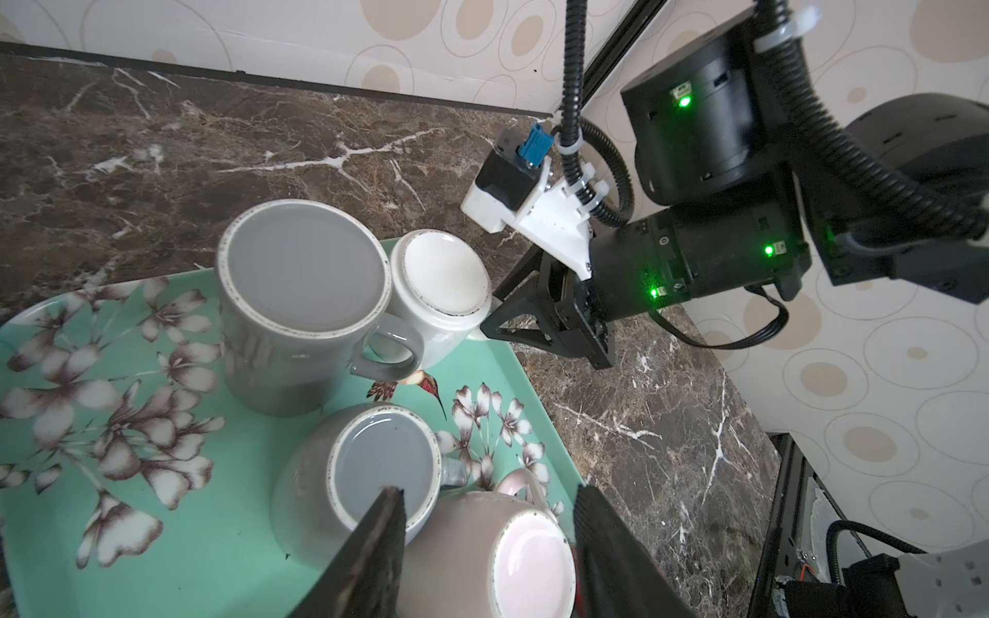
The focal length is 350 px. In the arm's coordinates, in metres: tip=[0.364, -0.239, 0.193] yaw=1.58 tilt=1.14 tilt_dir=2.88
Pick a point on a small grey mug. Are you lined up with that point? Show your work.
Small grey mug: pixel (373, 469)
Spot straight below the gripper: (350, 537)
Offset right in the picture ≈ -0.016 m (as if seen from straight overhead; perspective puts the point's pixel right of the landing spot)
Offset up in the picture ≈ 0.019 m
Picture right, in the arm's axes = (cos(yaw), sin(yaw)) = (cos(1.58), sin(1.58)) = (-0.009, 1.000)
Picture up, in the arm's axes = (-sin(yaw), cos(yaw)) = (-1.000, -0.009)
Move = offset right × picture right + offset up × picture up = -0.016 × (-0.009, 1.000) + 0.019 × (-1.000, -0.009) = (-0.019, -0.016) m
New position = tip + move = (0.364, -0.239) + (-0.019, -0.016) = (0.345, -0.255) m
Length of the move = √((-0.019)² + (-0.016)²) = 0.025 m
Lined up (within 0.02 m)? 0.025 ≥ 0.02, so no
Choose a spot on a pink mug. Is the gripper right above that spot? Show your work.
Pink mug: pixel (498, 557)
Spot straight below the gripper: (350, 537)
Offset right in the picture ≈ 0.048 m
Offset up in the picture ≈ -0.010 m
Picture right, in the arm's axes = (cos(yaw), sin(yaw)) = (cos(1.58), sin(1.58)) = (-0.009, 1.000)
Picture up, in the arm's axes = (-sin(yaw), cos(yaw)) = (-1.000, -0.009)
Move = offset right × picture right + offset up × picture up = 0.048 × (-0.009, 1.000) + (-0.010) × (-1.000, -0.009) = (0.010, 0.048) m
New position = tip + move = (0.364, -0.239) + (0.010, 0.048) = (0.374, -0.191) m
Length of the move = √(0.010² + 0.048²) = 0.049 m
Lined up (within 0.02 m)? 0.049 ≥ 0.02, so no
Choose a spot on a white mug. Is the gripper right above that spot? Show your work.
White mug: pixel (444, 279)
Spot straight below the gripper: (350, 537)
Offset right in the picture ≈ 0.015 m
Offset up in the picture ≈ 0.145 m
Picture right, in the arm's axes = (cos(yaw), sin(yaw)) = (cos(1.58), sin(1.58)) = (-0.009, 1.000)
Picture up, in the arm's axes = (-sin(yaw), cos(yaw)) = (-1.000, -0.009)
Move = offset right × picture right + offset up × picture up = 0.015 × (-0.009, 1.000) + 0.145 × (-1.000, -0.009) = (-0.145, 0.014) m
New position = tip + move = (0.364, -0.239) + (-0.145, 0.014) = (0.219, -0.225) m
Length of the move = √((-0.145)² + 0.014²) = 0.146 m
Lined up (within 0.02 m)? 0.146 ≥ 0.02, so no
